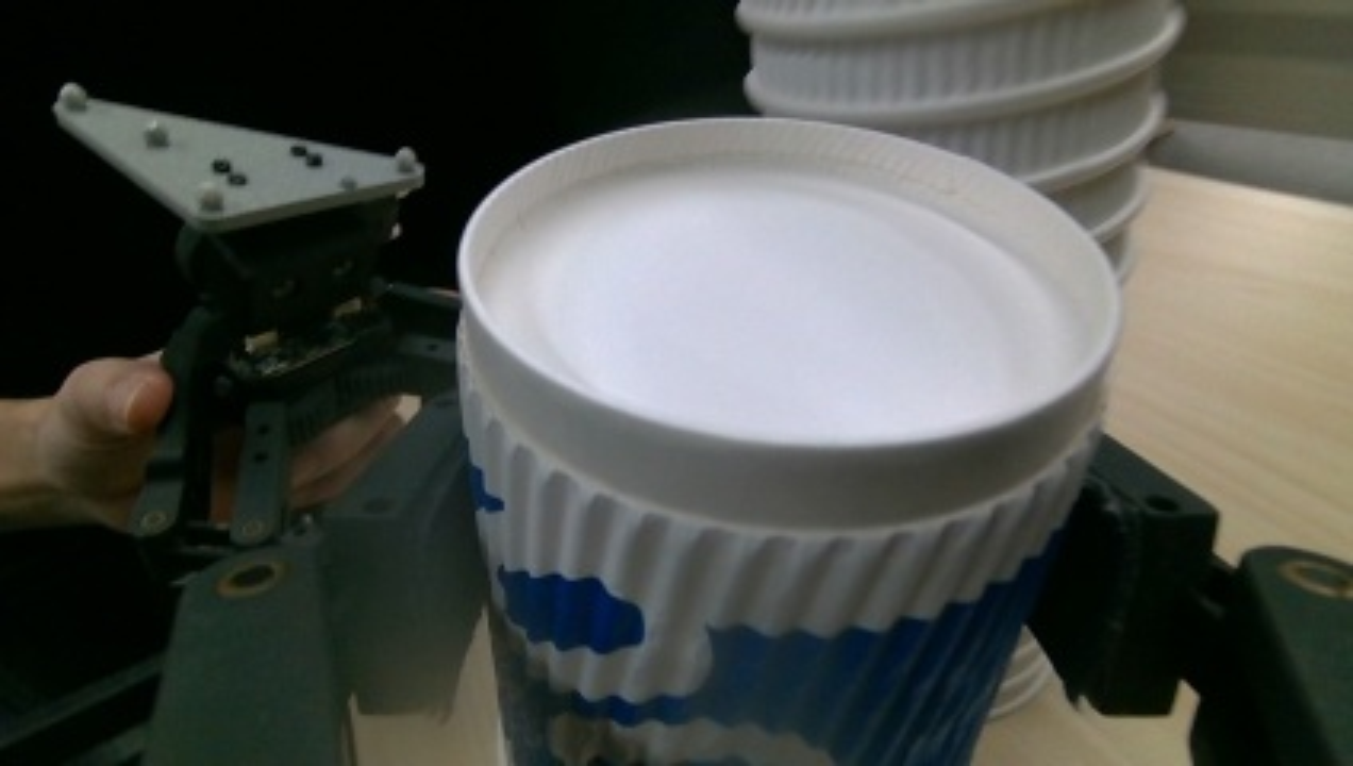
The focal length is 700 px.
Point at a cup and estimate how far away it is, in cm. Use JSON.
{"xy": [792, 311], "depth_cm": 6.7}
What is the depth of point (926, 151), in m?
0.081
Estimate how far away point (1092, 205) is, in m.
0.123
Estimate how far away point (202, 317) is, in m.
0.208
